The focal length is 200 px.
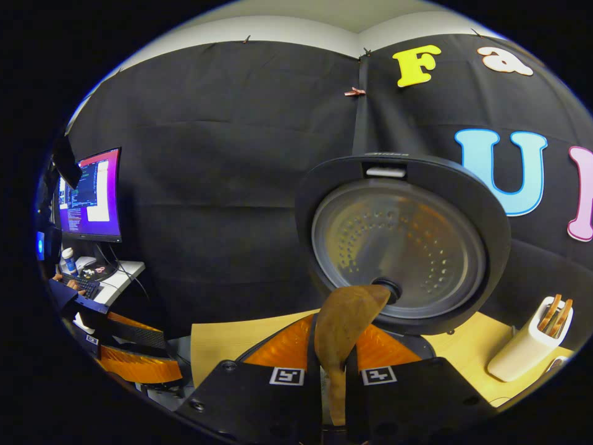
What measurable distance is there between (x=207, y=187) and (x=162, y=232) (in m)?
0.32

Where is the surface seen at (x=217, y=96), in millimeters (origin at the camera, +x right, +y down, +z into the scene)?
(-396, -637, 662)

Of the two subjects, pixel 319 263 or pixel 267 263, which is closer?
pixel 319 263

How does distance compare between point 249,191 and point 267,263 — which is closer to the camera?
point 249,191

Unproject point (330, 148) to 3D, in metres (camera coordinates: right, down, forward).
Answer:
(0.160, -0.435, 0.940)

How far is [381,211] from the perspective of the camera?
161 mm

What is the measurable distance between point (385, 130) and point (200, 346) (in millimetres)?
1061

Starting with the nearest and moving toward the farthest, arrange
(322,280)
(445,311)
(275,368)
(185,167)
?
(275,368) → (445,311) → (322,280) → (185,167)

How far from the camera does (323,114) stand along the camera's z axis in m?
0.88

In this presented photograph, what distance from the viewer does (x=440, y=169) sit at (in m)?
0.10

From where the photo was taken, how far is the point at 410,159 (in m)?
0.12

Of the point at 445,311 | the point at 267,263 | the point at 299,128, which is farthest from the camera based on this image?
the point at 267,263

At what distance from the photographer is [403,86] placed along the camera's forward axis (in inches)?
21.22

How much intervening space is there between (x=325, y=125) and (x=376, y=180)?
93.2cm

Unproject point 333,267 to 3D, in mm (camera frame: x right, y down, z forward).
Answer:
(46, 64, 240)

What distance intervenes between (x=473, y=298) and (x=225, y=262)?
1.00m

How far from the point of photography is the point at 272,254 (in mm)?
1064

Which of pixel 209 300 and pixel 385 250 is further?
pixel 209 300

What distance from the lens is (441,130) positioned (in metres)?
0.48

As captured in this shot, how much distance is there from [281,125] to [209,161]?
1.286 ft

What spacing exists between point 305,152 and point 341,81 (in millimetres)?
516

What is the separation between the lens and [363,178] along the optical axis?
0.15 metres

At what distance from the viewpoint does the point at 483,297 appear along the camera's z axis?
104mm
